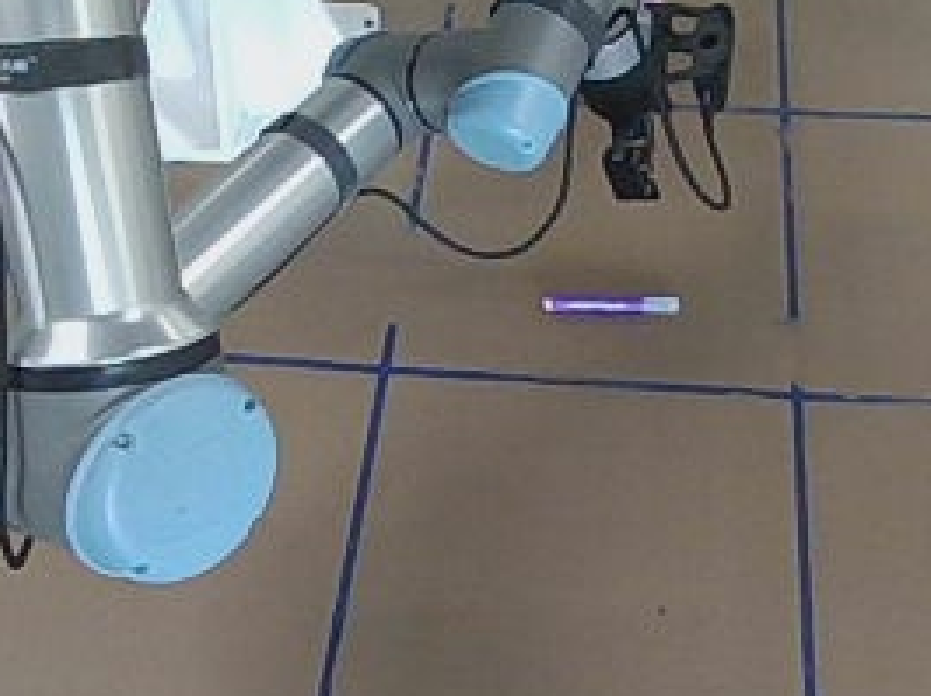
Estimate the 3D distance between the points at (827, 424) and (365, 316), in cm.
46.6
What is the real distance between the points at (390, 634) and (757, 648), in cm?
31.0
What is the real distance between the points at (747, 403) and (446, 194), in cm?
41.1
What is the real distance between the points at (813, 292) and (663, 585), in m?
0.374
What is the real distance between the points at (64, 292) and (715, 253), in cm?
80.9
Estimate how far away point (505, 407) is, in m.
1.226
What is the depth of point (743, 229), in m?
1.357
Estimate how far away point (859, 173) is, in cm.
140.8
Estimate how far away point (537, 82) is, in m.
0.886
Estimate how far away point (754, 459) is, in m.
1.197
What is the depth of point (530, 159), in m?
0.905
